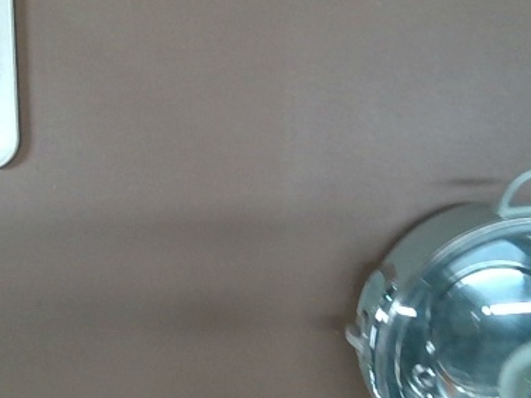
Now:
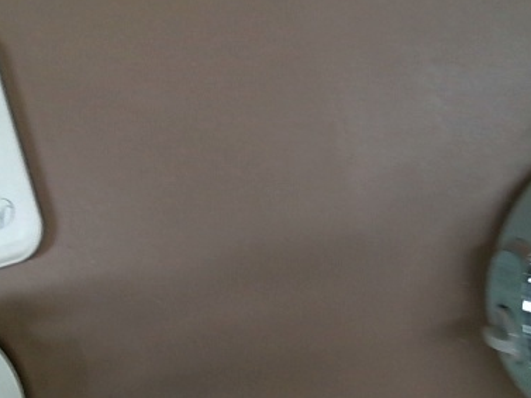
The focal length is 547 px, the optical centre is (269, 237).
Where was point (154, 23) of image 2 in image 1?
[159, 1]
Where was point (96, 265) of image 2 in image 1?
[55, 190]
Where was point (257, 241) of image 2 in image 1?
[195, 208]
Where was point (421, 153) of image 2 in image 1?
[346, 176]
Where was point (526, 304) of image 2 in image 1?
[377, 314]
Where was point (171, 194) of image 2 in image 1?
[134, 149]
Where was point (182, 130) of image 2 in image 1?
[158, 98]
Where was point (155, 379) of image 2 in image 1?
[81, 297]
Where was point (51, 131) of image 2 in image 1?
[46, 65]
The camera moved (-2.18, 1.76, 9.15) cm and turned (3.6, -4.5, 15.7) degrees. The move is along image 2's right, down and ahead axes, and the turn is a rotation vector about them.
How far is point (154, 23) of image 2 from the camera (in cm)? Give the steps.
Same point in image 1: (159, 1)
Lens distortion: small
Corrected for the turn = (159, 1) rotated by (-3.6, 4.5, -15.7) degrees = (152, 75)
Shift in y = 75 − 23 = 52 px
Pixels from centre = 75 − 237 = -162 px
Depth = (focal length × move down − pixels from centre × move ahead) / shift = (547 × 1.76 − (-162) × 9.15) / 52 = (962.72 − (-1482.3)) / 52 = 2445.02 / 52 = 47.0 cm
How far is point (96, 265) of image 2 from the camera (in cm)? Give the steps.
Same point in image 1: (55, 190)
Lens distortion: small
Corrected for the turn = (55, 190) rotated by (-3.6, 4.5, -15.7) degrees = (103, 277)
Shift in y = 277 − 265 = 12 px
Pixels from centre = 277 − 237 = 40 px
Depth = (focal length × move down − pixels from centre × move ahead) / shift = (547 × 1.76 − 40 × 9.15) / 12 = (962.72 − 366) / 12 = 596.72 / 12 = 49.7 cm
